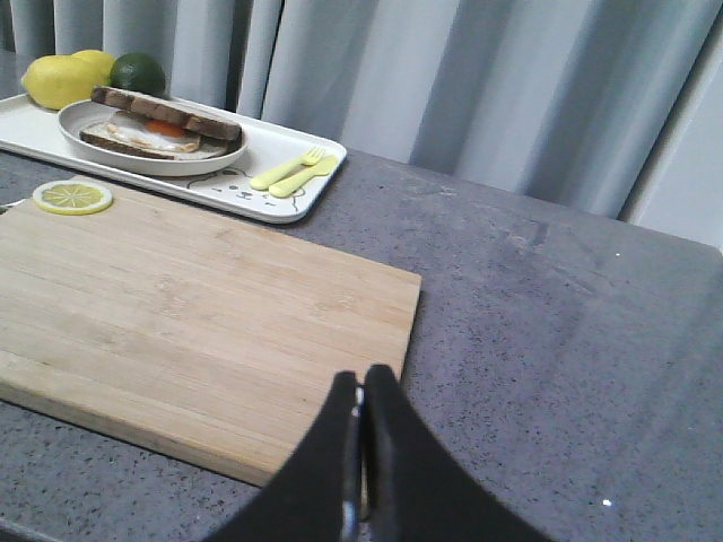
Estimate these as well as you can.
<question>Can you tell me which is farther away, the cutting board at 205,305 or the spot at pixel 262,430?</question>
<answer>The cutting board at 205,305</answer>
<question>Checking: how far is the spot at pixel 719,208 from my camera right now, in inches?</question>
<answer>28.9 in</answer>
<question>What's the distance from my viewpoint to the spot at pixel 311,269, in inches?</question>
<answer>17.9 in</answer>
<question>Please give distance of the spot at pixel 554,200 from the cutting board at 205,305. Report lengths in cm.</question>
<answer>60.2 cm</answer>
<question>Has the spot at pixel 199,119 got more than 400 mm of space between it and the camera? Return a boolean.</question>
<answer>True</answer>
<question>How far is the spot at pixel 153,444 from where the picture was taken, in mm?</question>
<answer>291 mm</answer>
